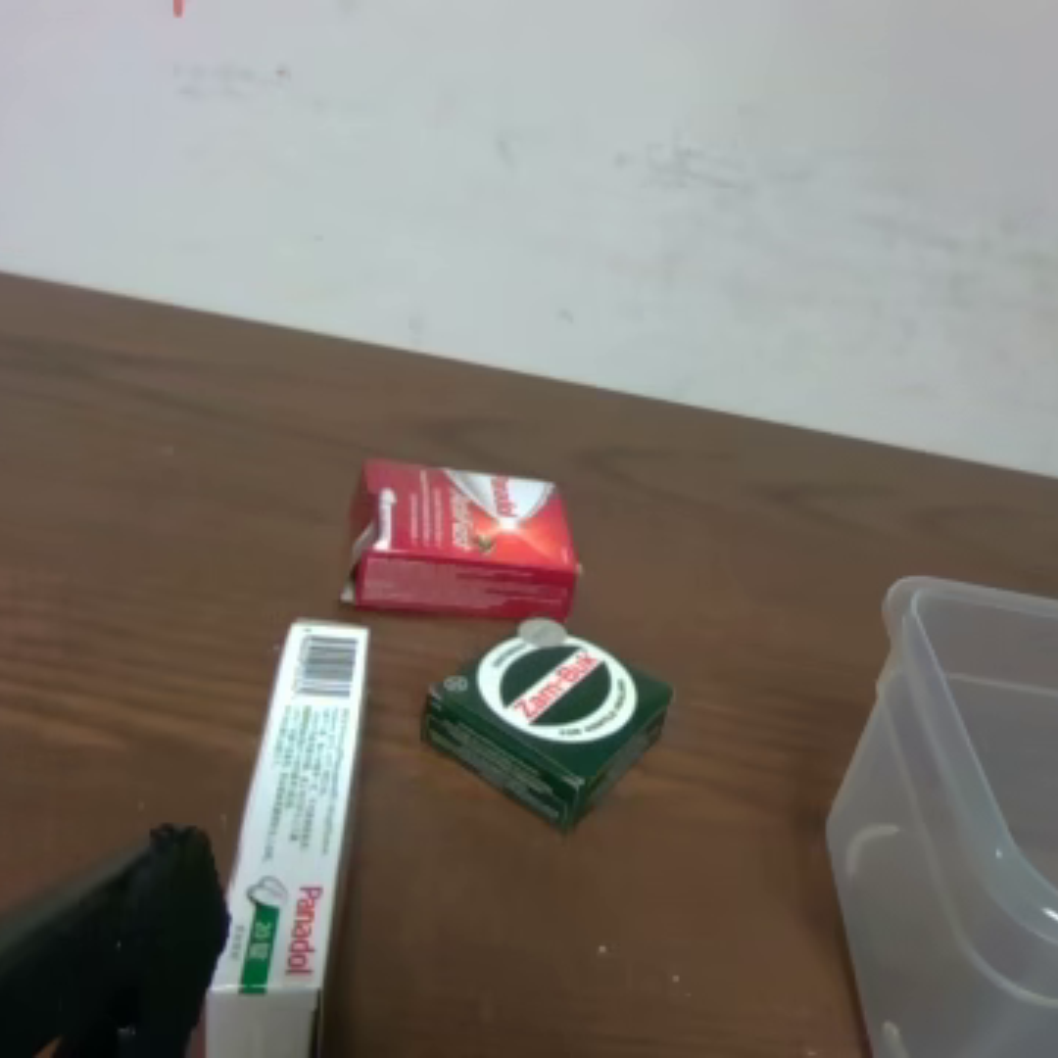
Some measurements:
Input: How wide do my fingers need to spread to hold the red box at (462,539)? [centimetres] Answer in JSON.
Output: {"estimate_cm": 8.7}
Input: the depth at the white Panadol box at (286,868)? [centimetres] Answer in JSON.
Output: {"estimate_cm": 22.0}
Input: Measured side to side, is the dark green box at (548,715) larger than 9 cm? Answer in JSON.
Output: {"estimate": false}
